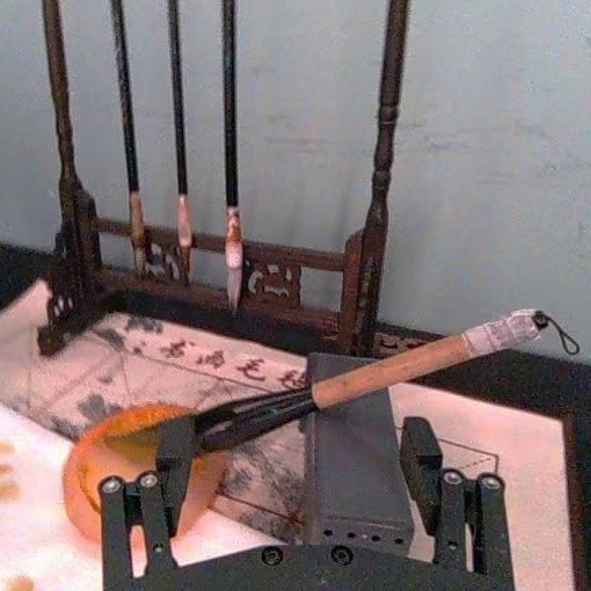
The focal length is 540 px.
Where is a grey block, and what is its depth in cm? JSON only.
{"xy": [358, 503], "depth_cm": 22.8}
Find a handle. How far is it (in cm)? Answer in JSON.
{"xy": [517, 327], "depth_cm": 23.7}
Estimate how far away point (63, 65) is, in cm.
39.7
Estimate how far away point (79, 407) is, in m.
0.384
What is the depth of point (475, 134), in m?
0.413
